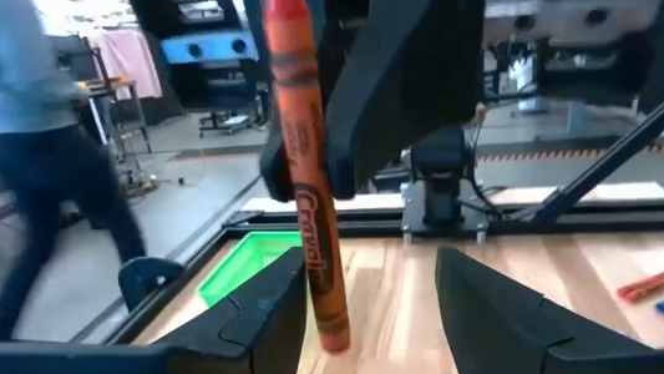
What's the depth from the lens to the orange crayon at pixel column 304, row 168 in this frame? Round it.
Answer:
0.08 m.
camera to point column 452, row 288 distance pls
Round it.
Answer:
0.09 m.
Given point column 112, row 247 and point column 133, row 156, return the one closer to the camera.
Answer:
Point column 112, row 247.
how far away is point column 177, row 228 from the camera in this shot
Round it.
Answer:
2.96 m.
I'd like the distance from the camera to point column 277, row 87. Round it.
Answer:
0.08 m.
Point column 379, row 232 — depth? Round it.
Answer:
0.64 m.
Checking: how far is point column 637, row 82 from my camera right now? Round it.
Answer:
0.13 m.
